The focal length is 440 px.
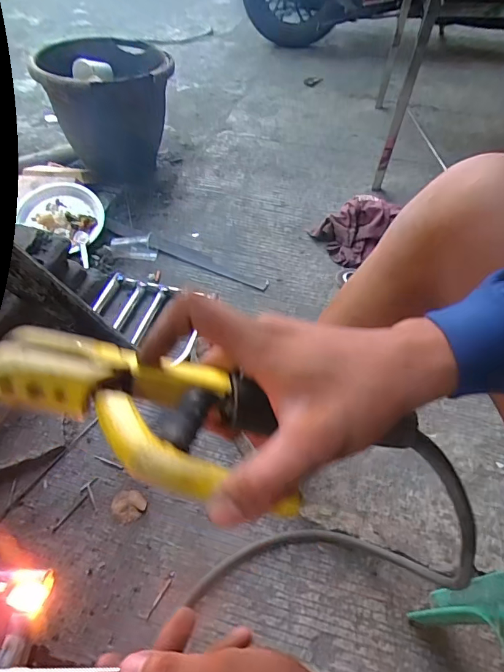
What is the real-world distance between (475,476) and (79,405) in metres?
0.712

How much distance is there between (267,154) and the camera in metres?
1.415

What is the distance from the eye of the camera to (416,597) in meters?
0.613

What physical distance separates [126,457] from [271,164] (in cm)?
131.8

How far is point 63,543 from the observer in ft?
2.119

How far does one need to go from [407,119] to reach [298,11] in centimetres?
99.9

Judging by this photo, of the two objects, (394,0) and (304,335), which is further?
(394,0)

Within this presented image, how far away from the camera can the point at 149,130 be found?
3.905 ft

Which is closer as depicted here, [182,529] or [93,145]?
[182,529]

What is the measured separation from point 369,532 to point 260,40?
2.320 metres

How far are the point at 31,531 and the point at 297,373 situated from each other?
61.9cm

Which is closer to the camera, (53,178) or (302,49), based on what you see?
(53,178)

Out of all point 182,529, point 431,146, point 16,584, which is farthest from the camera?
point 431,146

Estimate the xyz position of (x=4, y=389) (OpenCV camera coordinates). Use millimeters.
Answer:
(-123, 27, 219)

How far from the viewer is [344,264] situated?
3.469ft

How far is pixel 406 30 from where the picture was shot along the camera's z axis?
214.1 centimetres

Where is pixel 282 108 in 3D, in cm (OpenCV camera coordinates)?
(11.5, -86.0, 165.6)

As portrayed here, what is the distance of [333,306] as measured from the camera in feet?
1.690

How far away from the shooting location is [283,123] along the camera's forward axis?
158.0 centimetres

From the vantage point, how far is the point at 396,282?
418mm

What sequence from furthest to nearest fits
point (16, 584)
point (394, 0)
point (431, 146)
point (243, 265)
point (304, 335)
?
point (394, 0), point (431, 146), point (243, 265), point (16, 584), point (304, 335)

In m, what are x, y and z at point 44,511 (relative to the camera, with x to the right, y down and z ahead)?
(-0.319, 0.269, 0.674)

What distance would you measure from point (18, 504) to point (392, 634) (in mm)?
573
